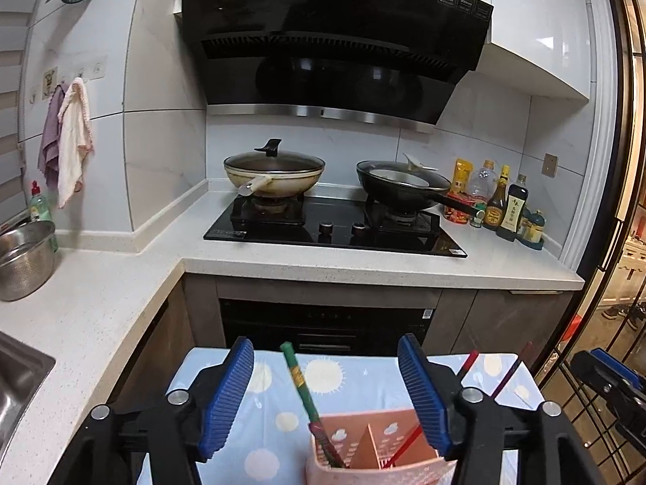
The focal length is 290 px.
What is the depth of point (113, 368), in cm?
34.5
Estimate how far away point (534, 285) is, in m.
0.729
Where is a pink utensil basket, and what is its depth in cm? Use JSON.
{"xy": [368, 450], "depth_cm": 25.3}
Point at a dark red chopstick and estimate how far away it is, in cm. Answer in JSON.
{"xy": [524, 351], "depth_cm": 26.1}
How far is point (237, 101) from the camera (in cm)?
91.7
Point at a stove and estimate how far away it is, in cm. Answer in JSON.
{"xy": [256, 226], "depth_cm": 82.3}
